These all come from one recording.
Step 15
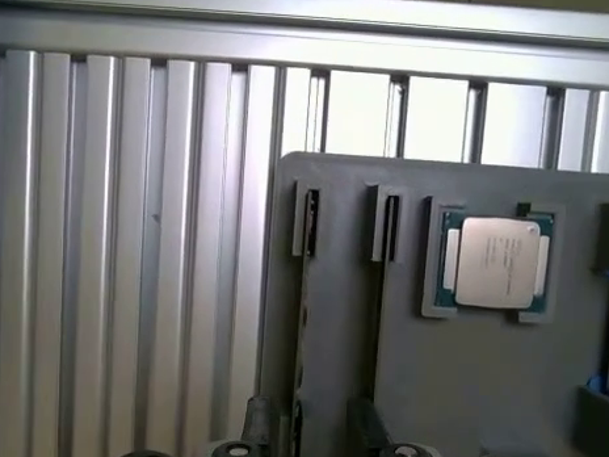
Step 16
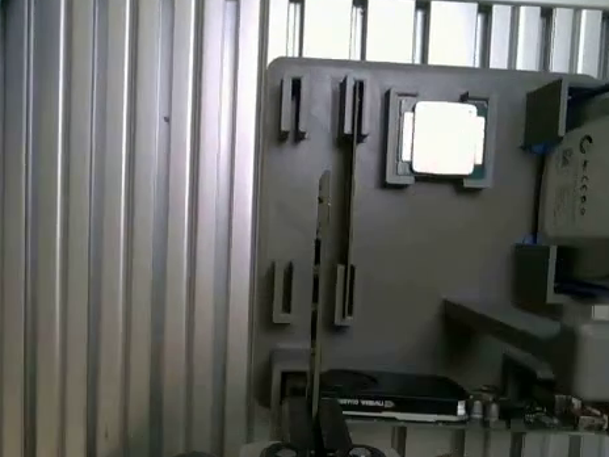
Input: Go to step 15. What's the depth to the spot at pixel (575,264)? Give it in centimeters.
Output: 26.6 cm
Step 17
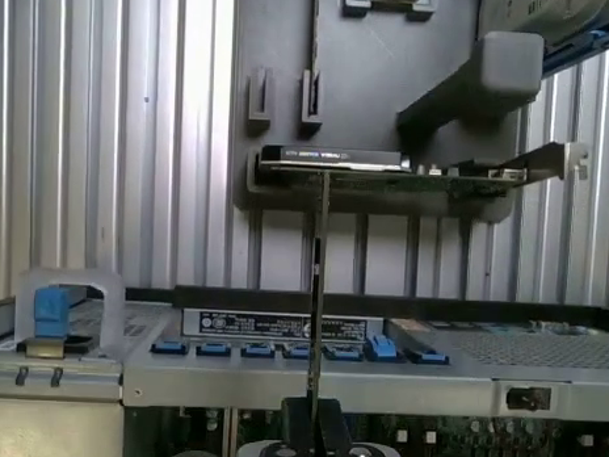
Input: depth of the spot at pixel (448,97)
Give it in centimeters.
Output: 29.4 cm
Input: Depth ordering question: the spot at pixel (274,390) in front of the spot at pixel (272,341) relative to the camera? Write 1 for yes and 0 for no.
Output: 1
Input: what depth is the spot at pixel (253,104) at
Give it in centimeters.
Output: 36.1 cm
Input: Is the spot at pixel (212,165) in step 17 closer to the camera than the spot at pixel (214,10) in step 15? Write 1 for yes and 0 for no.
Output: 0
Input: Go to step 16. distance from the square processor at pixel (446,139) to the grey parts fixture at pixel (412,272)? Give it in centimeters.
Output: 8.2 cm
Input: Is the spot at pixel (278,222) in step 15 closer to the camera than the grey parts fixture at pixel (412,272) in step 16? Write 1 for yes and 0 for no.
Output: 1
